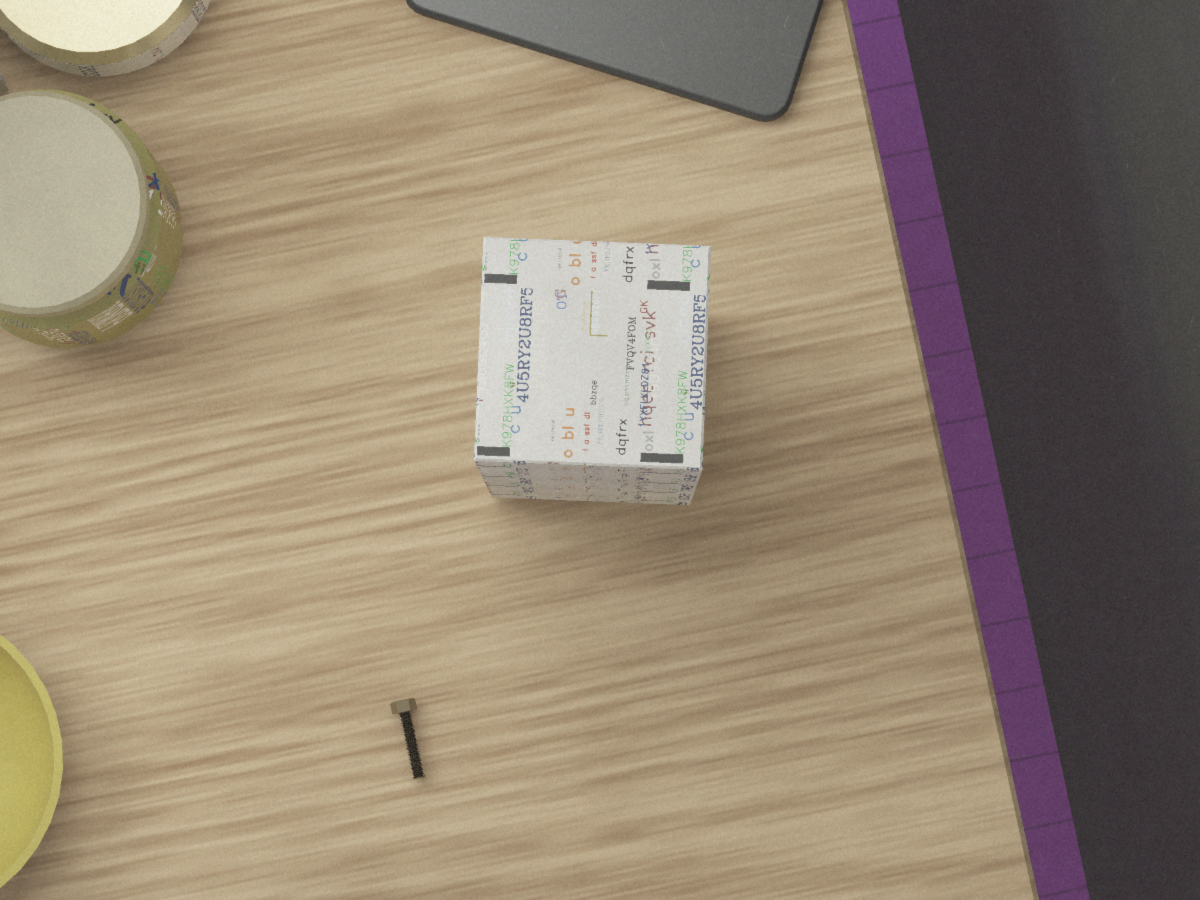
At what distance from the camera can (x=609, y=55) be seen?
5.034 feet

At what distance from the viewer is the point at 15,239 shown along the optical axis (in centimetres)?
143.9

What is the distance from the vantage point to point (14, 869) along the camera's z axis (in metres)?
1.493

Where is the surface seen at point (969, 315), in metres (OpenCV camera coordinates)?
(0.182, -0.066, 2.139)

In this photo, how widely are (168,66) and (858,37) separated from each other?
693 millimetres

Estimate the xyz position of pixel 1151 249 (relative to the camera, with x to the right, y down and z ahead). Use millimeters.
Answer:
(189, -69, 1490)

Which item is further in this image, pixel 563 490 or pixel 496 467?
pixel 563 490

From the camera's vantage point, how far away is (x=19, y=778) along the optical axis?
1518 mm

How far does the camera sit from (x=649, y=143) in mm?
1541

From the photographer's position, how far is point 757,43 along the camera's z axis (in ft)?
5.034

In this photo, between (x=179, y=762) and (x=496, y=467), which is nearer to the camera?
(x=496, y=467)

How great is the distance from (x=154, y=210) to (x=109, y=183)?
0.076ft

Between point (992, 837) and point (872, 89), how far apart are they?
71.9 centimetres

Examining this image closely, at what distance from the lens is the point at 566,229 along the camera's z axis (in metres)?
1.539

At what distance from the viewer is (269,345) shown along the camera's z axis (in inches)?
60.48

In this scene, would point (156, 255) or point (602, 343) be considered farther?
point (156, 255)

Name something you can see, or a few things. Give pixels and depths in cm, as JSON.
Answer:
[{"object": "box", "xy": [592, 370], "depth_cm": 132.9}]

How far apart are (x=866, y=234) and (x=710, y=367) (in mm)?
73
